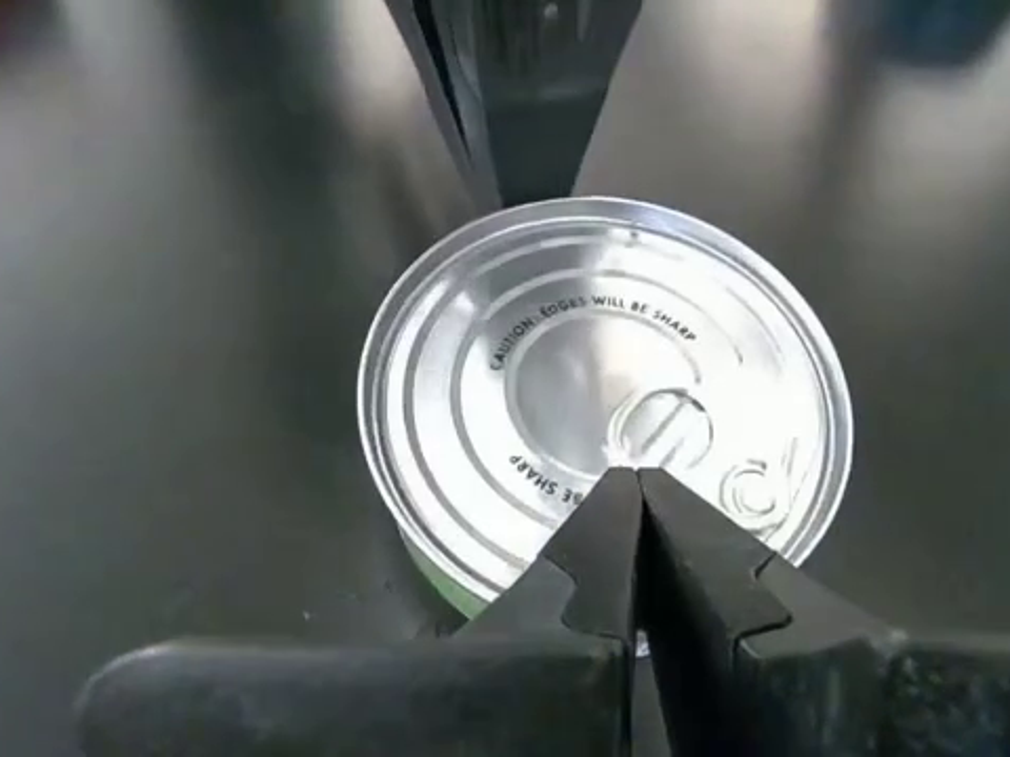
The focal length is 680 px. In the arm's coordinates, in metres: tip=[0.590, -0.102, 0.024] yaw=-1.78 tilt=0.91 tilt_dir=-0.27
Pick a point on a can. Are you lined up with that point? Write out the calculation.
Can: pixel (607, 411)
Where the gripper would land, going straight down: (623, 551)
Gap right in the image ≈ -0.005 m
Gap up in the image ≈ 0.014 m
Image right, in the arm's axes = (cos(yaw), sin(yaw)) = (cos(-1.78), sin(-1.78)) = (-0.208, -0.978)
Image up, in the arm's axes = (-sin(yaw), cos(yaw)) = (0.978, -0.208)
Move = gap right × image right + gap up × image up = -0.005 × (-0.208, -0.978) + 0.014 × (0.978, -0.208) = (0.015, 0.002) m
Goal = tip + move = (0.590, -0.102) + (0.015, 0.002) = (0.605, -0.100) m
Distance to move = √(0.015² + 0.002²) = 0.015 m
Lined up (within 0.02 m)? 0.015 < 0.02, so yes
